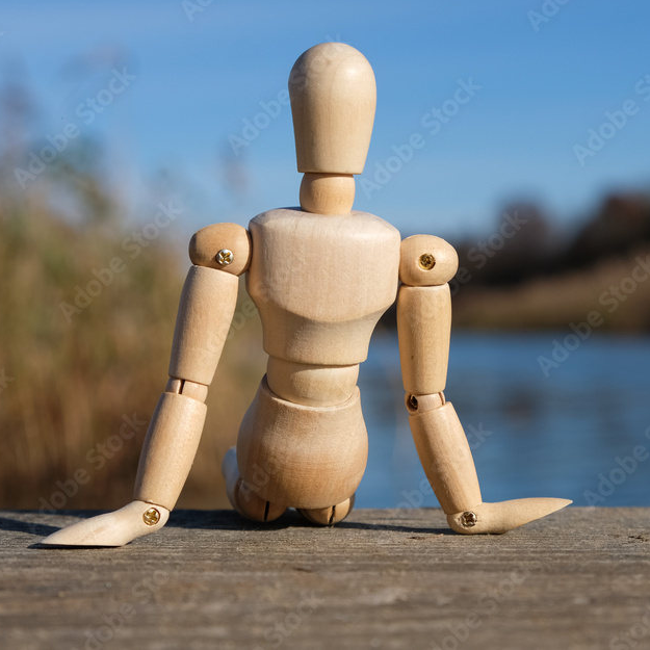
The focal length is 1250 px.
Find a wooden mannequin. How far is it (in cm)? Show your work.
Pixel: (313, 338)
Endpoints: (276, 517), (363, 59)
Apparent span = √((363 − 276)² + (517 − 59)²) = 466 px
Physical span ≈ 10.5 cm
Distance from the camera = focal length × physical span ÷ apparent span = 1250 × 10.5 ÷ 466 = 28.2 cm
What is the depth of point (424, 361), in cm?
29.1
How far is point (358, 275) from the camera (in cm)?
27.5
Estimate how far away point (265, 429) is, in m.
0.29
